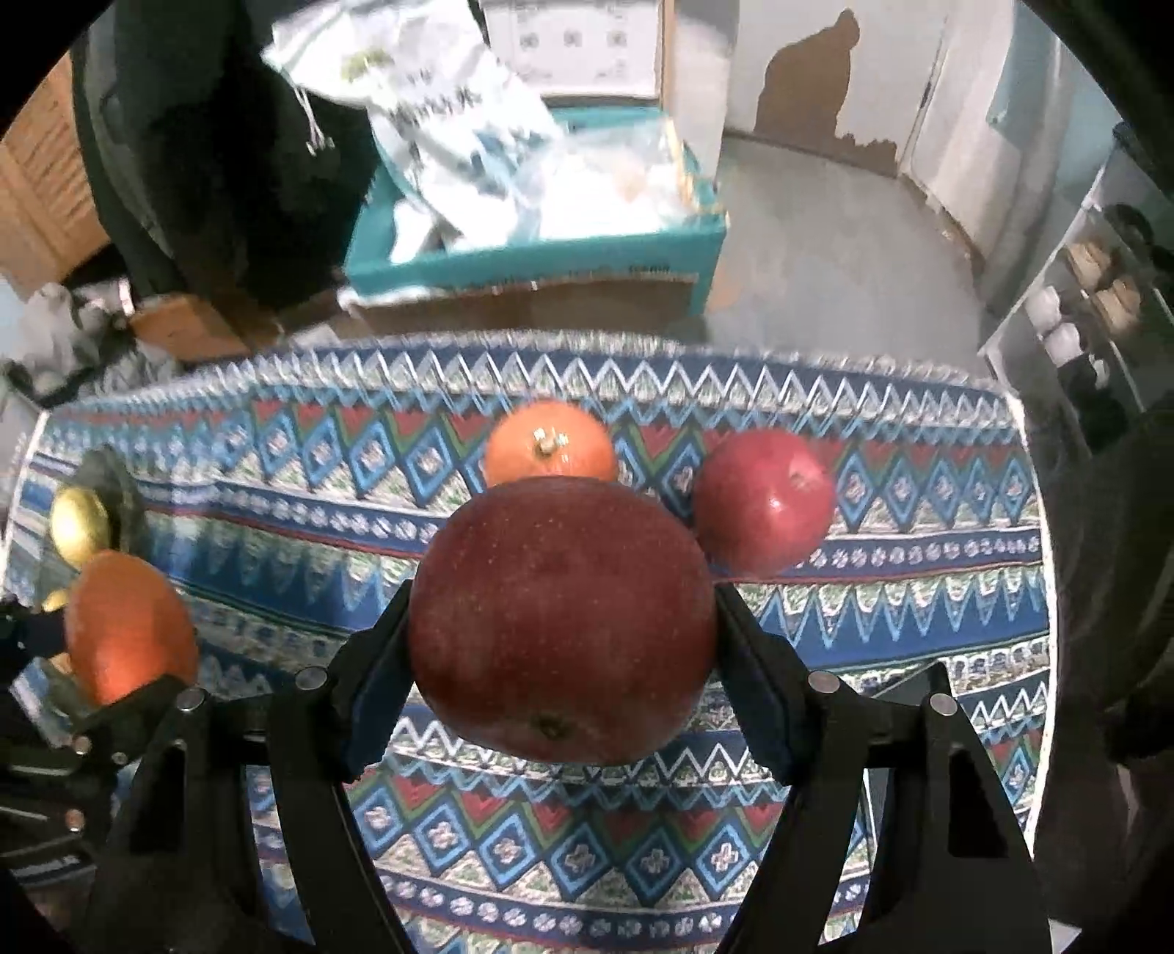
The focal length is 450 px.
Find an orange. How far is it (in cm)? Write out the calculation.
Position in the image: (544, 439)
Opposite edges: (487, 444), (610, 438)
Span in pixels = √((610 − 487)² + (444 − 438)²) = 123 px
Actual span ≈ 5.7 cm
Distance = focal length × actual span / span in pixels = 450 × 5.7 / 123 = 20.9 cm
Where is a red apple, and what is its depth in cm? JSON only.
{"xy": [564, 617], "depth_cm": 7.6}
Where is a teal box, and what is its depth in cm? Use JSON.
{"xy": [687, 249], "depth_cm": 35.6}
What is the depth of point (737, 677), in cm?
8.6
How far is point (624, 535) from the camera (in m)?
0.086
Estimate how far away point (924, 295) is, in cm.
78.7
